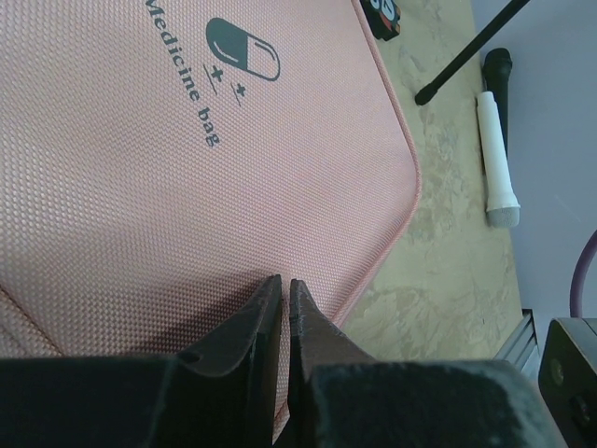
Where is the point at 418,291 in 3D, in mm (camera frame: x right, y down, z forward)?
(129, 73, 410)

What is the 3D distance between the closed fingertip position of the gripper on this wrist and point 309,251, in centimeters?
2.2

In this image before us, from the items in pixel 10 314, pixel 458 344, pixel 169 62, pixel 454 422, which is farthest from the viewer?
pixel 458 344

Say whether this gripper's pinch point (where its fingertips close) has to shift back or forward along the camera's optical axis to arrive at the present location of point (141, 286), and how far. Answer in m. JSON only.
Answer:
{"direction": "back", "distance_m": 0.042}

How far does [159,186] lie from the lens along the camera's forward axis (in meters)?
0.118

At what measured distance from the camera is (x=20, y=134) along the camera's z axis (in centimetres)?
9.3

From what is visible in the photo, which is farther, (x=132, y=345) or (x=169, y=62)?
(x=169, y=62)

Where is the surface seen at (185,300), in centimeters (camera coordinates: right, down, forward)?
(-3.8, 2.3, 11.6)

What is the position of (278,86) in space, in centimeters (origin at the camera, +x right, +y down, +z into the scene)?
(-1.2, -6.4, 16.6)

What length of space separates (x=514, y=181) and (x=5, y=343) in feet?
2.553

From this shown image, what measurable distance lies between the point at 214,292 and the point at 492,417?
10.4 centimetres

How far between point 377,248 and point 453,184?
14.77 inches

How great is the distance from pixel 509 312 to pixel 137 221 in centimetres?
69.2

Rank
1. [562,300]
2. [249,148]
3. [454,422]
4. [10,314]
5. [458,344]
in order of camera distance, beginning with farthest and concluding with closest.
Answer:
[562,300]
[458,344]
[249,148]
[10,314]
[454,422]

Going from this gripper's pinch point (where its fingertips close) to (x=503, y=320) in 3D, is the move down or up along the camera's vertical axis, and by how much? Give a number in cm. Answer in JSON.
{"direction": "down", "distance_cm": 13.4}

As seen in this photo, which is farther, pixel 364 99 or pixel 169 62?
pixel 364 99

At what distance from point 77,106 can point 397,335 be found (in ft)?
1.128

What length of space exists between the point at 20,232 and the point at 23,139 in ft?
0.081

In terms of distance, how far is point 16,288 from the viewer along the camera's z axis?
0.284 feet

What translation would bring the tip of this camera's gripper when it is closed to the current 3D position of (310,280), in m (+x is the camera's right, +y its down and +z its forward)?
(0.011, -0.001, 0.010)

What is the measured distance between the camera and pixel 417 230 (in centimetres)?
42.5

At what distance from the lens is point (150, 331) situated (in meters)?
0.108

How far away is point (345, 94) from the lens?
20.4 cm

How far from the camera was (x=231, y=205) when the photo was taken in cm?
13.7

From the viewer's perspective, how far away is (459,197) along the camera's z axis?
53.0 centimetres

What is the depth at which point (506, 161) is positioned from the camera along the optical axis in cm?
59.7

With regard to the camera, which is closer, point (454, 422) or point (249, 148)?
point (454, 422)
